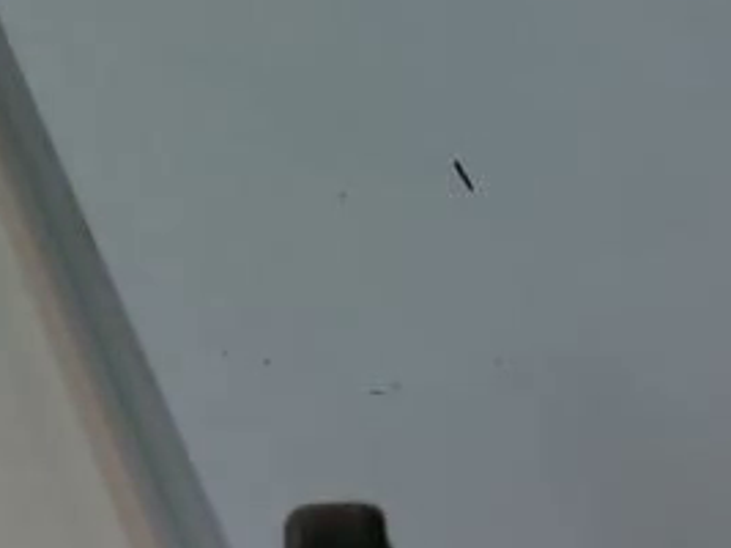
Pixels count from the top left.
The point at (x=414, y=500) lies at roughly 432 millimetres from the camera.
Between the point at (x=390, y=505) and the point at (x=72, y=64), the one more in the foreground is the point at (x=390, y=505).
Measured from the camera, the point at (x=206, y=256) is 475 millimetres away.
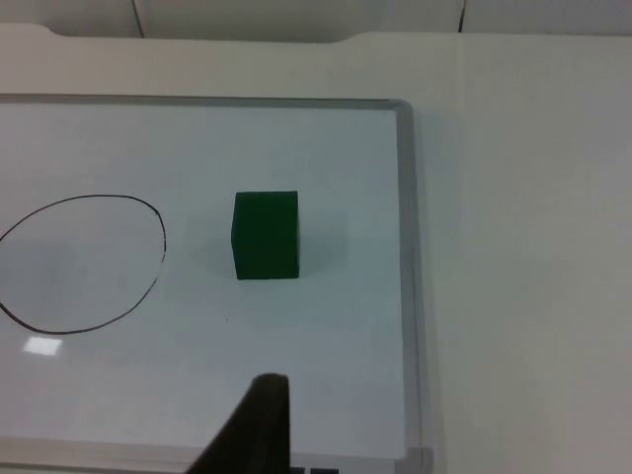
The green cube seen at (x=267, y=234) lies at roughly 434 millimetres from the camera.
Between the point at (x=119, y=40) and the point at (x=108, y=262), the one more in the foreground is the point at (x=108, y=262).
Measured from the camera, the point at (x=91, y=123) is 614 millimetres away.
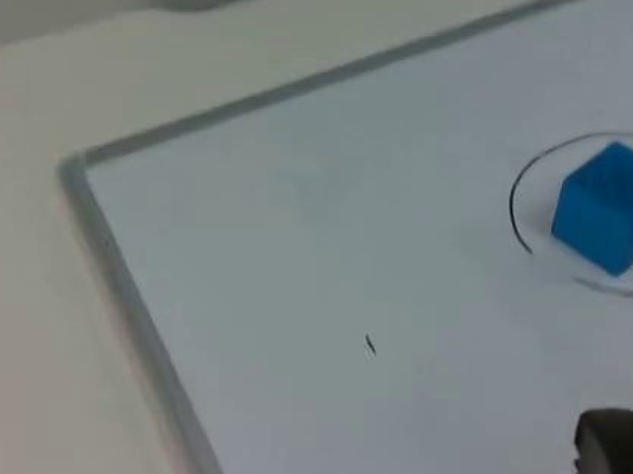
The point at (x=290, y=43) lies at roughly 739 millimetres from the camera.
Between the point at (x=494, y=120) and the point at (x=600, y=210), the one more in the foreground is the point at (x=600, y=210).
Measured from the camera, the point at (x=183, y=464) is 482 millimetres away.
